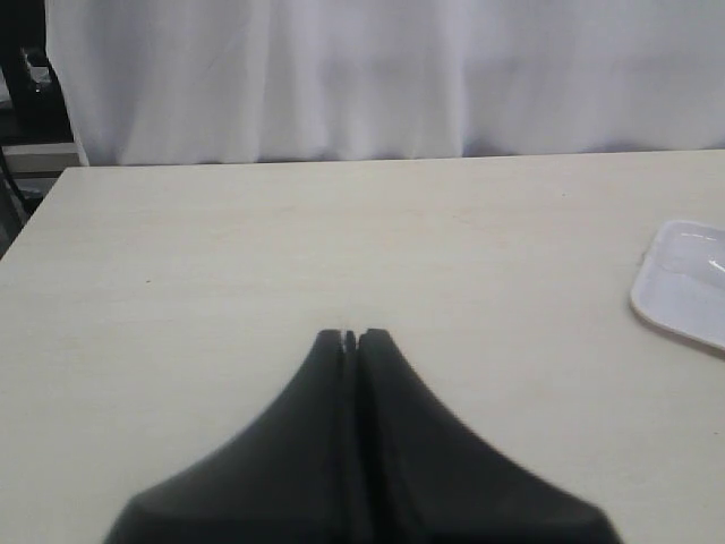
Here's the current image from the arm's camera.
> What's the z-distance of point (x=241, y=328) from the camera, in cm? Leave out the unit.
42.4
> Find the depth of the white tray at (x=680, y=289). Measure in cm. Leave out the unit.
47.3
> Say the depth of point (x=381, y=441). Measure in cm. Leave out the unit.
7.6
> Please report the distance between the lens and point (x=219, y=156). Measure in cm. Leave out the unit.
67.6
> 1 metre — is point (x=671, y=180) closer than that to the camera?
Yes.
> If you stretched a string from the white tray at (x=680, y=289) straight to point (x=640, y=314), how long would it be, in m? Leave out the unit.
0.060
